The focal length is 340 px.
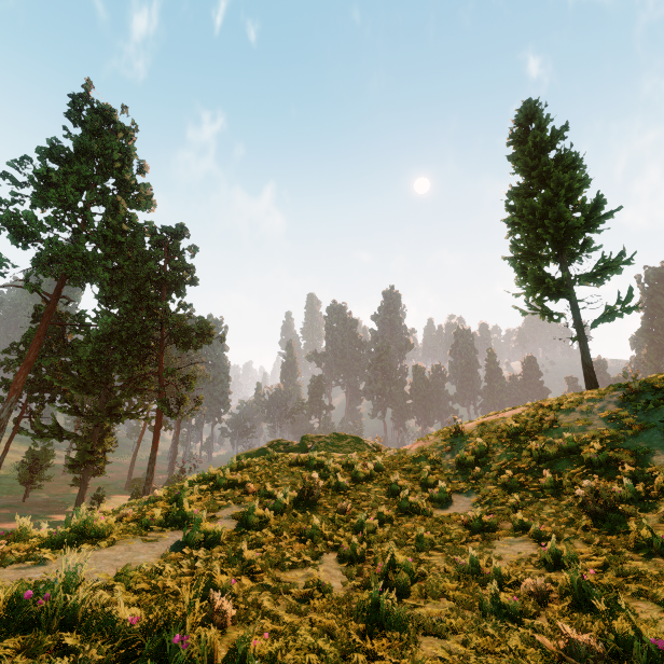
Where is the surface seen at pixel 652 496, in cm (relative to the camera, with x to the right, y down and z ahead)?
(654, 336, 694)

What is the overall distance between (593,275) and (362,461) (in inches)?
551

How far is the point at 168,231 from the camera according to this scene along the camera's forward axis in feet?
115

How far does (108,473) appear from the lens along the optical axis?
71485mm

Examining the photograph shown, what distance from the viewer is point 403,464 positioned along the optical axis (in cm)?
1317

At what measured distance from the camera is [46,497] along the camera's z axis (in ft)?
166

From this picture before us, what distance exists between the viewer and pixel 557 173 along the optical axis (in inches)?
684

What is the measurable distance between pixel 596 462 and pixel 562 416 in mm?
3477

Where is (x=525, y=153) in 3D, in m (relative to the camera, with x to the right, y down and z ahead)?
(10.18, -9.36, 18.11)

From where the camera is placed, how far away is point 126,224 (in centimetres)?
3614

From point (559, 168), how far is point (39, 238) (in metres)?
38.1

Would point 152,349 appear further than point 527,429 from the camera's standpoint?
Yes

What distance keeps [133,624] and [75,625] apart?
47 centimetres

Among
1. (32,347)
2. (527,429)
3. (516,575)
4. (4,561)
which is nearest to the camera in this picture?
(4,561)

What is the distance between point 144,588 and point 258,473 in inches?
293

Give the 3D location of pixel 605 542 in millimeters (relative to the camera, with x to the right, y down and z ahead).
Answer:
(4724, 3649, 5888)

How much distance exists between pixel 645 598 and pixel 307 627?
4.13 m

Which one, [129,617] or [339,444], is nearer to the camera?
[129,617]

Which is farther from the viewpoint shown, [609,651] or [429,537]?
[429,537]

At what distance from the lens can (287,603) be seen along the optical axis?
3.94 m

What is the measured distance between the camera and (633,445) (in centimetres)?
903

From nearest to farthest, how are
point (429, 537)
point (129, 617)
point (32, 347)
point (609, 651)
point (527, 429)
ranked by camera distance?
point (129, 617)
point (609, 651)
point (429, 537)
point (527, 429)
point (32, 347)

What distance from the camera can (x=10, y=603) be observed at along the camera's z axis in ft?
9.48
